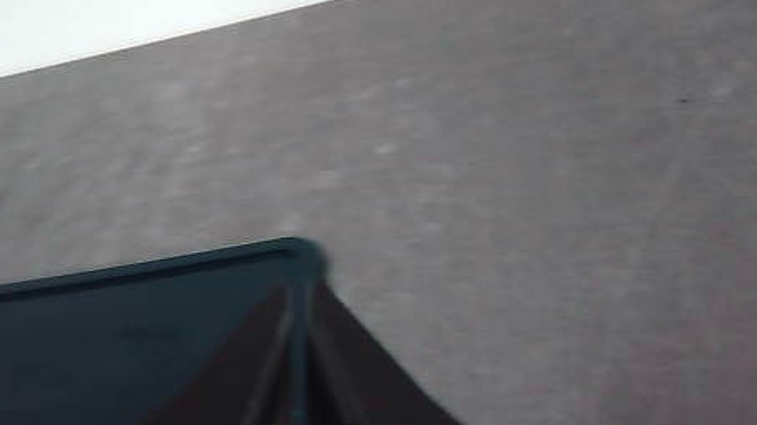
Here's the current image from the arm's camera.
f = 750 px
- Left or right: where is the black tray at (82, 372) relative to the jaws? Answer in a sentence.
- The black tray at (82, 372) is positioned to the gripper's left.
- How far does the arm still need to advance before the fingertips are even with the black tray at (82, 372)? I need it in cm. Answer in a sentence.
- The approach-axis offset between the TCP and the black tray at (82, 372) is 23.1 cm.
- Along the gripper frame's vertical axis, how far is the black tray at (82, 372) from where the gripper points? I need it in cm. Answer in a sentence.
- In the tool frame, the vertical correction needed to align with the black tray at (82, 372) is 20.2 cm down.
